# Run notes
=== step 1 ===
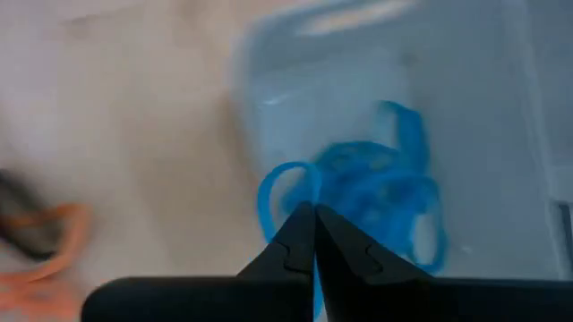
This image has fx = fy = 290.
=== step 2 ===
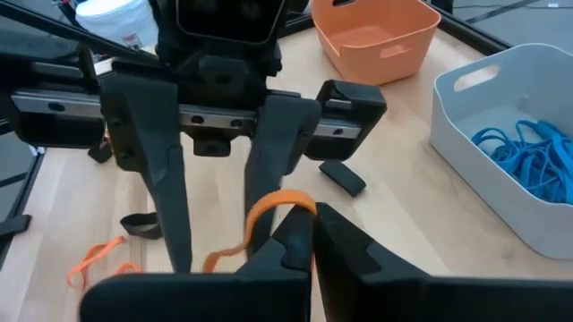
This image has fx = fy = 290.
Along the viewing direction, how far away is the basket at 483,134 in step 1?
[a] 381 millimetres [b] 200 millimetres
b
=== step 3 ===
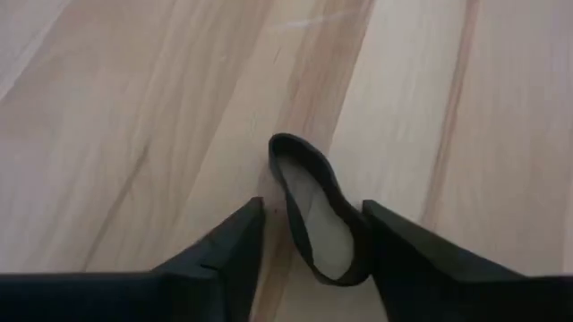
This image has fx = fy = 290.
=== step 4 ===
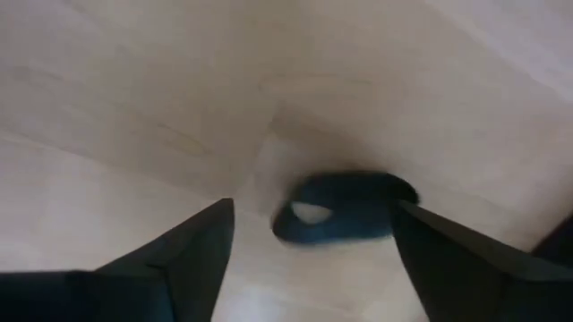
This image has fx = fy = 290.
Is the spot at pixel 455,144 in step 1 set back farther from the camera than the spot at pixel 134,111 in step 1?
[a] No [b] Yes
b
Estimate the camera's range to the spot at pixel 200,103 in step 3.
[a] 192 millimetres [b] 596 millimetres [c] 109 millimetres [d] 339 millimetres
c
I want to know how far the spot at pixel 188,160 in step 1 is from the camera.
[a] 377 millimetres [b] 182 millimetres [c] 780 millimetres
b
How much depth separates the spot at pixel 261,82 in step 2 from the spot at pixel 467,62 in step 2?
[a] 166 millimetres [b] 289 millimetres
b
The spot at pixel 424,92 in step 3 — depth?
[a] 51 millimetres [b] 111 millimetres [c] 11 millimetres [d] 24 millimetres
b
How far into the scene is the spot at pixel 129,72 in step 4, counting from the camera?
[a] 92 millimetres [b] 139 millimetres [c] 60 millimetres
a
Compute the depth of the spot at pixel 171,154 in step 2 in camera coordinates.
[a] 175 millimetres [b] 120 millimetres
b
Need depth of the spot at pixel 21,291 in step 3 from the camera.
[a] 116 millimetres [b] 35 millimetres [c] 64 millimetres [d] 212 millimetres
b
